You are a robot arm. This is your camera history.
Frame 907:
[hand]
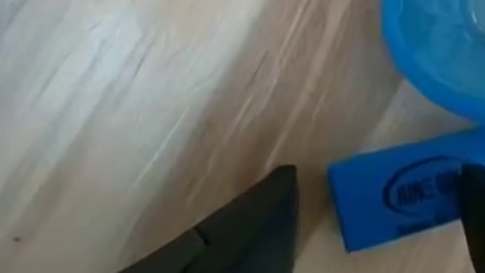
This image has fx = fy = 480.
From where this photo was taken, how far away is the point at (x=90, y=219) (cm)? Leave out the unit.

10.4

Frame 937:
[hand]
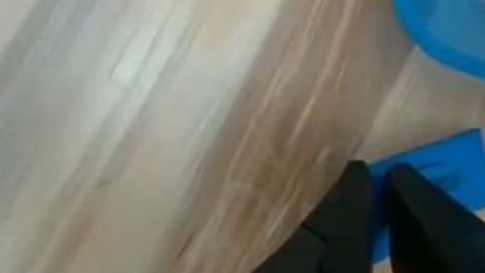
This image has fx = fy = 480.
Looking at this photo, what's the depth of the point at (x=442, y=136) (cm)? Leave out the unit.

12.4

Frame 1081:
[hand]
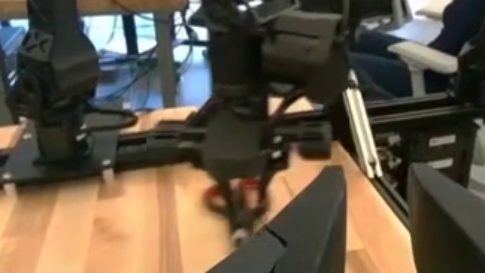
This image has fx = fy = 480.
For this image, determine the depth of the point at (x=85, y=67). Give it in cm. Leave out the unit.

60.4

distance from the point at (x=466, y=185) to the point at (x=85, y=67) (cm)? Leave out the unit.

60.2

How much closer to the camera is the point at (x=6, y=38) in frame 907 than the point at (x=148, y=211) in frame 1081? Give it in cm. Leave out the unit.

47.6

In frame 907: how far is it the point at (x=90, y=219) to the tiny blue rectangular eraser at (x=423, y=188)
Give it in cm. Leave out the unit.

6.9

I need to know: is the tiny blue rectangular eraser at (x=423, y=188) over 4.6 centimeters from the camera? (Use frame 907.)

Yes

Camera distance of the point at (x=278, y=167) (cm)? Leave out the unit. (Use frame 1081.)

49.2

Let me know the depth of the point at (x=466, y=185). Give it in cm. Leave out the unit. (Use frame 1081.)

76.8

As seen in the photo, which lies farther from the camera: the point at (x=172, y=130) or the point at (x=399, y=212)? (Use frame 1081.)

point at (x=172, y=130)

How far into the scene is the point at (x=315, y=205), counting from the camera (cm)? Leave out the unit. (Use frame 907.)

10.6

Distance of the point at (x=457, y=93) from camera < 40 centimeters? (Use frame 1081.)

No

